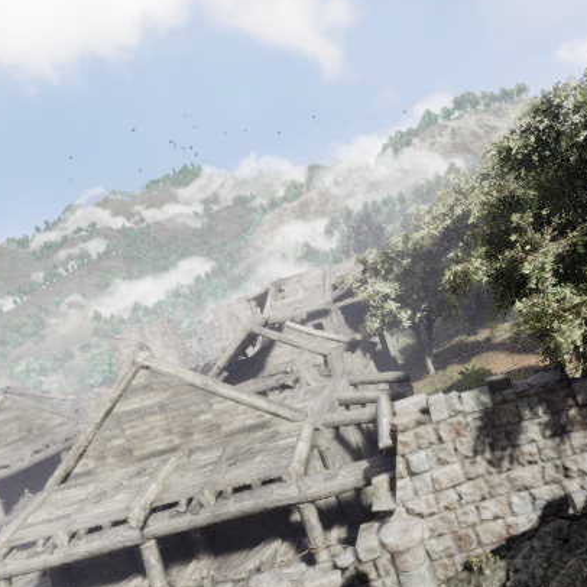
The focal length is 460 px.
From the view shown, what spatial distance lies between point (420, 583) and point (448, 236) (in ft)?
55.2

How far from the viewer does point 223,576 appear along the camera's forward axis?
11.6 metres

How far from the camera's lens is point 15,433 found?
99.8ft

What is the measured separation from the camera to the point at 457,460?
8260 mm

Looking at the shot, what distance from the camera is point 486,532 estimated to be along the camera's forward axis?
8127 mm

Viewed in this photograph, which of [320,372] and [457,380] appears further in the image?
[320,372]

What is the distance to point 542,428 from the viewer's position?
7927 millimetres

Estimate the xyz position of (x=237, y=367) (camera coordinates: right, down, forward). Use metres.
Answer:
(-2.86, 4.13, 25.81)

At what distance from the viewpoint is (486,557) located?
26.2 ft

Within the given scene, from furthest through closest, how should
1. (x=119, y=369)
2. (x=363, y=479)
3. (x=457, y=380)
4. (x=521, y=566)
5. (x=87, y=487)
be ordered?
(x=119, y=369), (x=457, y=380), (x=87, y=487), (x=363, y=479), (x=521, y=566)

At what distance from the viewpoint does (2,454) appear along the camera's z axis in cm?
2815

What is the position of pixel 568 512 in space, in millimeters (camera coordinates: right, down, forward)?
(5082, 4052, 7813)

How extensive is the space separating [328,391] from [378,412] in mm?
4183

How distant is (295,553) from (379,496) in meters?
4.90

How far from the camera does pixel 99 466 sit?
1522 centimetres

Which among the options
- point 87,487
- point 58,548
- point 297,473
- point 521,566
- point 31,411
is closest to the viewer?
point 521,566

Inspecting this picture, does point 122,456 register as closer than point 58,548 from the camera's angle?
No

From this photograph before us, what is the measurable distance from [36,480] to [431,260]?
2674 cm

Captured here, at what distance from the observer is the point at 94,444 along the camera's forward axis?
15.2 metres

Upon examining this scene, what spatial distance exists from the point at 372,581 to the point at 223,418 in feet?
22.1

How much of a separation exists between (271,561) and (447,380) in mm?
11865

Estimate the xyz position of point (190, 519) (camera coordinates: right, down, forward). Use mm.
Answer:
(-2470, 5623, 11736)

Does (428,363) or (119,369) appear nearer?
(428,363)
